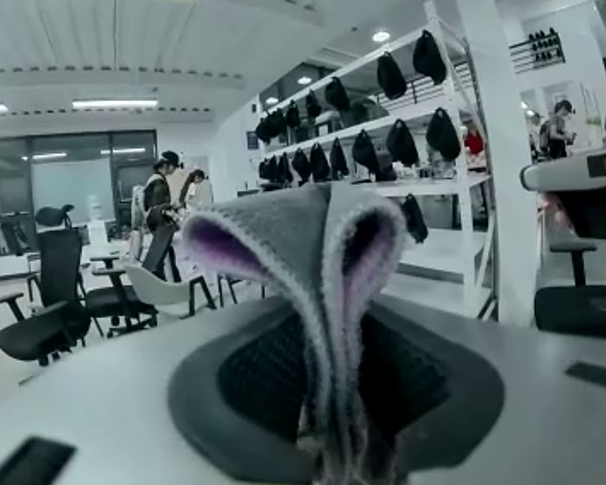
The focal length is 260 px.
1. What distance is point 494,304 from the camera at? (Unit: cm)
161.9 centimetres
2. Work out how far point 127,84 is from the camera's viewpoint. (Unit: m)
2.688 metres
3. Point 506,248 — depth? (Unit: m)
1.433 metres
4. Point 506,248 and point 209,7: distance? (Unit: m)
3.273 metres
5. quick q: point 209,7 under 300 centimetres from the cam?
yep
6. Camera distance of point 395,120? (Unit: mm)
1263 millimetres
